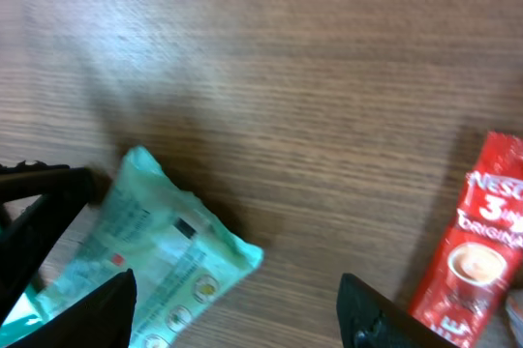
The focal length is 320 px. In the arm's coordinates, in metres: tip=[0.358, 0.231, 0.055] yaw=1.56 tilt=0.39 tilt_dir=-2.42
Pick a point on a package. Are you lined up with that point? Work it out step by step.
Package: at (503, 212)
Going straight down, the gripper lands at: (271, 225)
Gap right in the picture ≈ 0.091 m
Gap up in the picture ≈ 0.017 m
Picture right, in the arm's axes = (cos(yaw), sin(yaw)) = (cos(1.56), sin(1.56)) = (0.011, 1.000)
Picture up, in the arm's axes = (-sin(yaw), cos(yaw)) = (-1.000, 0.011)
Move = gap right × picture right + gap up × picture up = 0.091 × (0.011, 1.000) + 0.017 × (-1.000, 0.011) = (-0.016, 0.091) m
Target = tip + move = (0.358, 0.231) + (-0.016, 0.091) = (0.342, 0.322) m
Length of the move = √((-0.016)² + 0.091²) = 0.092 m
Lined up (within 0.02 m)? 0.092 ≥ 0.02, so no
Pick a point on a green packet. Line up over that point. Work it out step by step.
Green packet: at (158, 236)
Going straight down, the gripper lands at: (271, 225)
Gap right in the picture ≈ -0.048 m
Gap up in the picture ≈ -0.002 m
Picture right, in the arm's axes = (cos(yaw), sin(yaw)) = (cos(1.56), sin(1.56)) = (0.011, 1.000)
Picture up, in the arm's axes = (-sin(yaw), cos(yaw)) = (-1.000, 0.011)
Move = gap right × picture right + gap up × picture up = -0.048 × (0.011, 1.000) + (-0.002) × (-1.000, 0.011) = (0.001, -0.048) m
Target = tip + move = (0.358, 0.231) + (0.001, -0.048) = (0.359, 0.183) m
Length of the move = √(0.001² + (-0.048)²) = 0.048 m
Already lined up (within 0.02 m)? 0.048 ≥ 0.02, so no
